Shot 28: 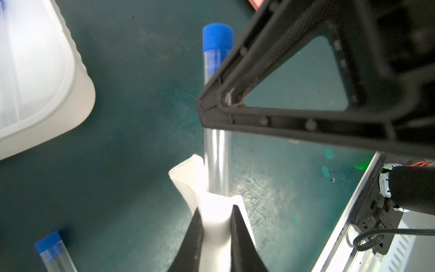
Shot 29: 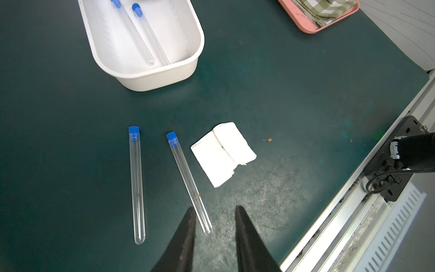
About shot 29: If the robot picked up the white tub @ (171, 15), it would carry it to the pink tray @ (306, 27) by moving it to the right in the frame.
